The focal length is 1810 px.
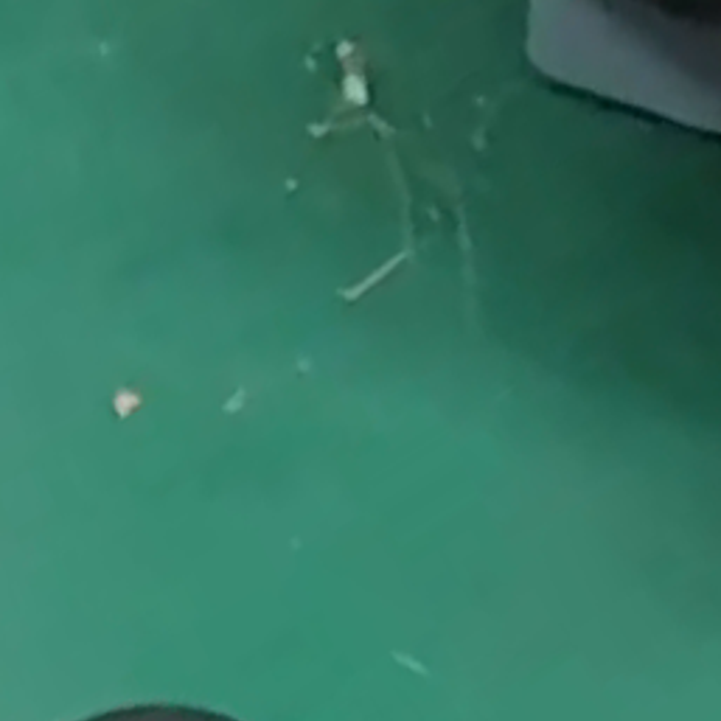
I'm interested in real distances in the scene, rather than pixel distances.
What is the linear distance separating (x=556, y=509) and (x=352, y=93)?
0.39 meters

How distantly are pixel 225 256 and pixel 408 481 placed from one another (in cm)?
23.0

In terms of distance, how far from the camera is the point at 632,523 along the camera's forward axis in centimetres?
135.6

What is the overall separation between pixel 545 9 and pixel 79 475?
2.001 ft

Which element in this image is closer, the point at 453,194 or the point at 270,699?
the point at 270,699

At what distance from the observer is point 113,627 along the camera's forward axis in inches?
46.02

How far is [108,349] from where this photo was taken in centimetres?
134.1

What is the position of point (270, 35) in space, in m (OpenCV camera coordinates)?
(-0.080, -0.291, 1.611)

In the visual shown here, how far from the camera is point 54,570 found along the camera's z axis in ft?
3.88

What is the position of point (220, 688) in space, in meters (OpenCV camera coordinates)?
(-0.091, 0.212, 1.175)

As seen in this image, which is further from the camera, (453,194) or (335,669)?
(453,194)

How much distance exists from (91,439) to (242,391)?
117 millimetres

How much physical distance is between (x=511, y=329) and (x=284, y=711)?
38.5 centimetres

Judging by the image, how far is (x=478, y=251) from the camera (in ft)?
4.83

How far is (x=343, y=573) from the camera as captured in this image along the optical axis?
47.28 inches

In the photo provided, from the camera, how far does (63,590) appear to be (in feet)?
3.86

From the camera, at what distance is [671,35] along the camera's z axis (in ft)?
4.75

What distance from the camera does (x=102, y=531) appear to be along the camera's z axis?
1.19 m

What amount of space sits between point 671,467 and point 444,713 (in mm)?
285

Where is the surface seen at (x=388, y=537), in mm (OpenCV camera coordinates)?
(19, 123, 1268)
